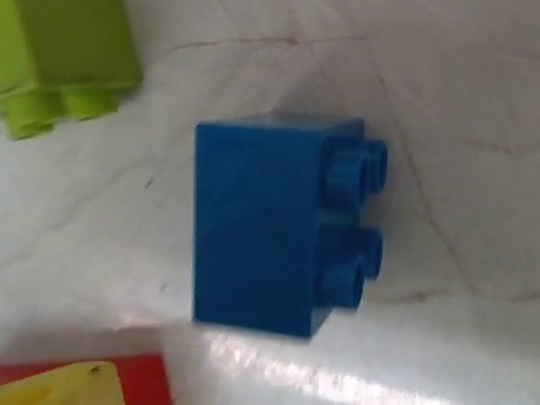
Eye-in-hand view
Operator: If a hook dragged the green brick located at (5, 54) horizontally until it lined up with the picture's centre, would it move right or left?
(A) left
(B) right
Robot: B
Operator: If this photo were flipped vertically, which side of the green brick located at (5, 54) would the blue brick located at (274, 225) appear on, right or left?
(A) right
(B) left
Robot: A
